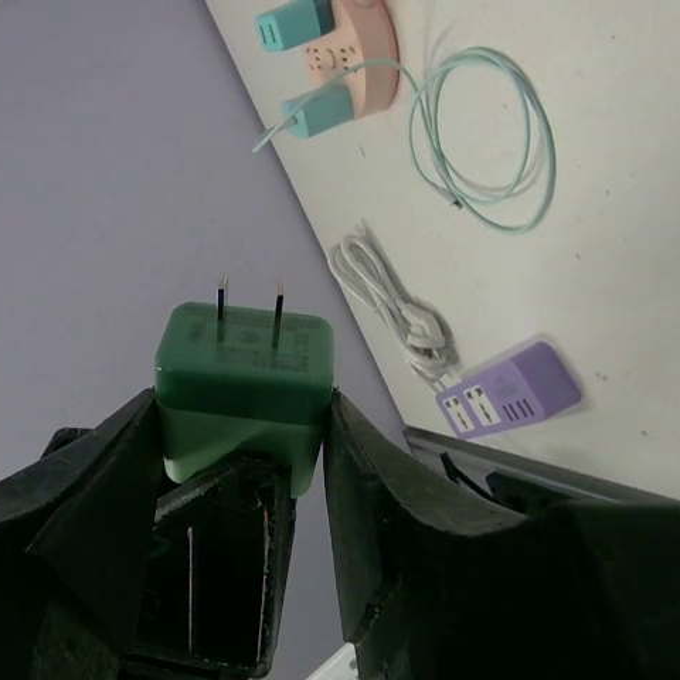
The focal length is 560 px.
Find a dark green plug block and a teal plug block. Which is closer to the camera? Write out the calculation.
Dark green plug block: pixel (234, 390), depth ≈ 12.4 cm
Teal plug block: pixel (295, 24), depth ≈ 39.2 cm
Compare the depths: 12.4 < 39.2
Answer: dark green plug block
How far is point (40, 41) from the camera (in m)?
0.698
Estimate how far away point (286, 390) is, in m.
0.124
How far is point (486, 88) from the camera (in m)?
0.333
